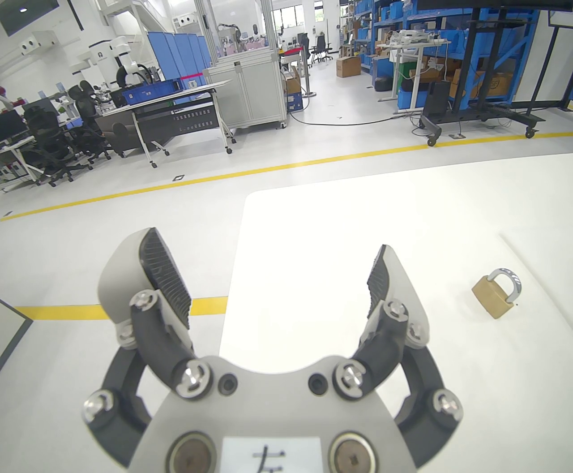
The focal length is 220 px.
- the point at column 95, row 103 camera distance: 306.9 cm
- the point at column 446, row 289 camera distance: 28.2 cm
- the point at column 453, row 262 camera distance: 30.6 cm
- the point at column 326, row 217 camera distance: 41.7 cm
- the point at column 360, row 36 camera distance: 492.0 cm
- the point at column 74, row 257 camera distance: 165.1 cm
